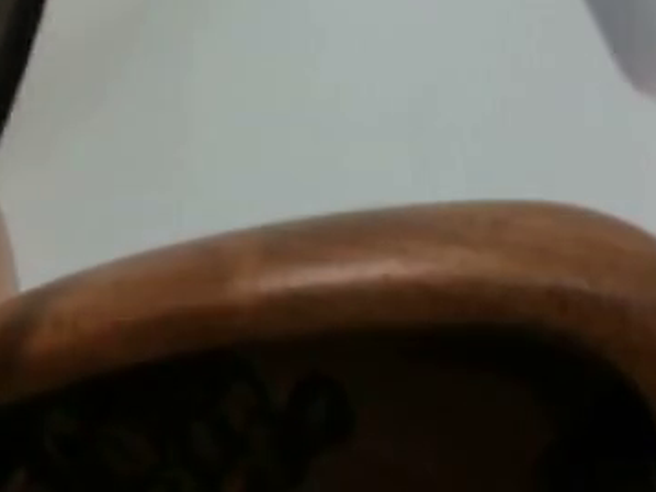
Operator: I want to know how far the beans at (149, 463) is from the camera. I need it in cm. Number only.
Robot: 13.5
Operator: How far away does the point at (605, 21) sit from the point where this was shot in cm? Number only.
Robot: 64.3
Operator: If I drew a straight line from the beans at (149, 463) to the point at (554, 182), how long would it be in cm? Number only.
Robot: 47.4
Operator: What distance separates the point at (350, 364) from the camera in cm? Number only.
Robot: 12.7
